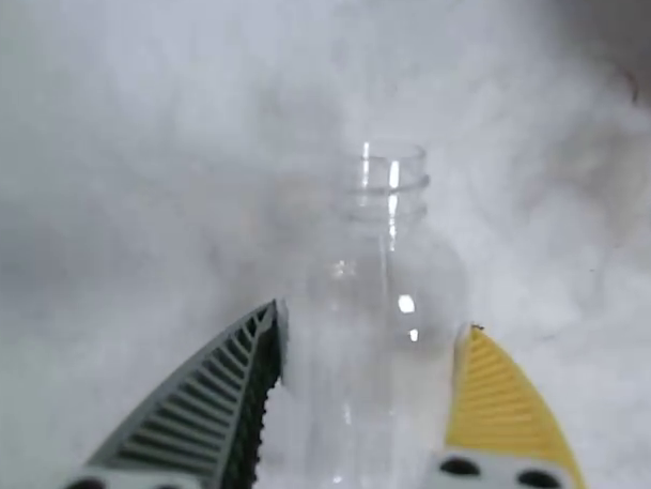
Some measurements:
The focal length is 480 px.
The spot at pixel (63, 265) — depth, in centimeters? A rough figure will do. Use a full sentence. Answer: The spot at pixel (63, 265) lies at roughly 13 centimeters from the camera.
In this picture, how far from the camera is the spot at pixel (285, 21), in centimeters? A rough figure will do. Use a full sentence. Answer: Along the camera's viewing axis, the spot at pixel (285, 21) is 12 centimeters out.
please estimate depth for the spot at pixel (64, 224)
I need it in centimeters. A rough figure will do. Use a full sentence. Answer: Along the camera's viewing axis, the spot at pixel (64, 224) is 13 centimeters out.
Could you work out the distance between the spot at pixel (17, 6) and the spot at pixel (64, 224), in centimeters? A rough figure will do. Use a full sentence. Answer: The distance from the spot at pixel (17, 6) to the spot at pixel (64, 224) is 5 centimeters.
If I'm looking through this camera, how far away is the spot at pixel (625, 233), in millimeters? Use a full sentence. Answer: The spot at pixel (625, 233) is at a depth of 130 millimeters.
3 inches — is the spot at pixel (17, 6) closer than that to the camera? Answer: no
